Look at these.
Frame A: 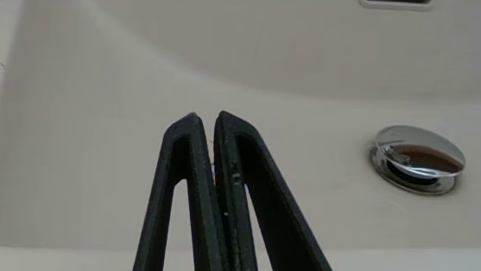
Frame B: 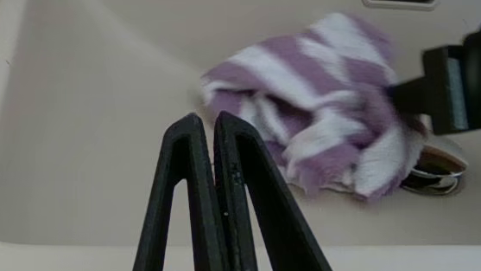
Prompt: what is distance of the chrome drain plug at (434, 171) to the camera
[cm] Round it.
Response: About 42 cm from the camera.

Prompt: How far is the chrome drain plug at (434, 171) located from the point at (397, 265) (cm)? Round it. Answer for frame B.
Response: ~26 cm

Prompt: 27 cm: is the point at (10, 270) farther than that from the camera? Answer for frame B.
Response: no

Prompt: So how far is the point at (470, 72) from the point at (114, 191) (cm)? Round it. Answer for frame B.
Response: Roughly 20 cm.

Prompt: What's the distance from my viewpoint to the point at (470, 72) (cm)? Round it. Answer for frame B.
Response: It's about 32 cm away.

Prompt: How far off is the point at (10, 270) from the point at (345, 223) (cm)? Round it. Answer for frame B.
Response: 26 cm or so.

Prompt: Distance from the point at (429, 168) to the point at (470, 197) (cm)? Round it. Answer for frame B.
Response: The distance is about 3 cm.

